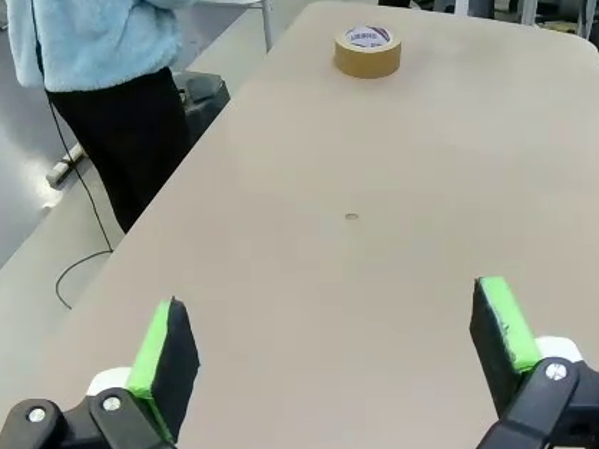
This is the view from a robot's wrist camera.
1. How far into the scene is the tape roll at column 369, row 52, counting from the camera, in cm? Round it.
80 centimetres.
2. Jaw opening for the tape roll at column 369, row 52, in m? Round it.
0.10 metres.
